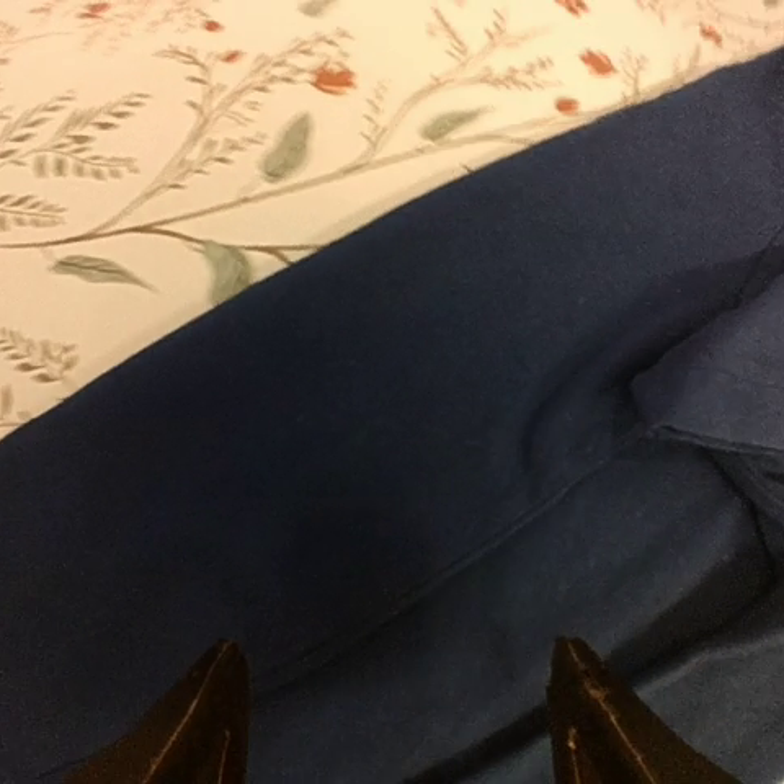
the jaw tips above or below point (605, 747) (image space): above
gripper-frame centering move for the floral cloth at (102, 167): 104 millimetres left and 84 millimetres up
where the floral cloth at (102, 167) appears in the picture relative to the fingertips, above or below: above
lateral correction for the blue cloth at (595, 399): 56 millimetres right
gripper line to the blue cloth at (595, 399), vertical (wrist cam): 18 millimetres up
